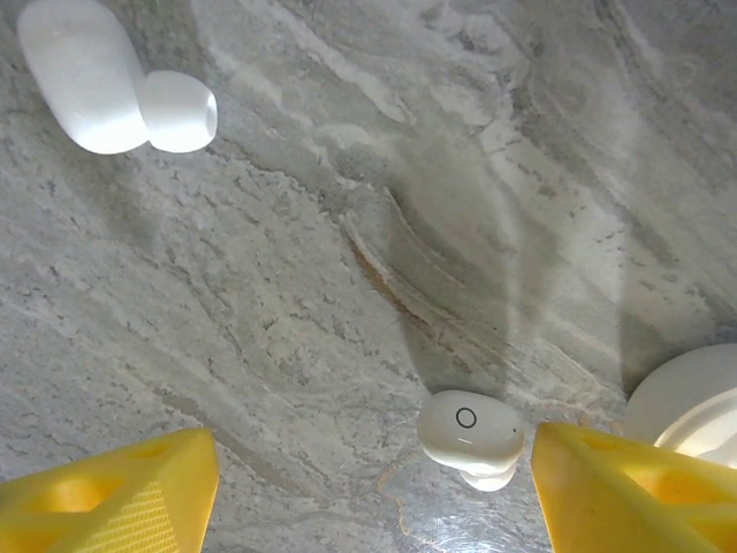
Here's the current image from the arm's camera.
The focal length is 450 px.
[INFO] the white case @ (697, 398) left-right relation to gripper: right
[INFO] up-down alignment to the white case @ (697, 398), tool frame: up by 1.4 cm
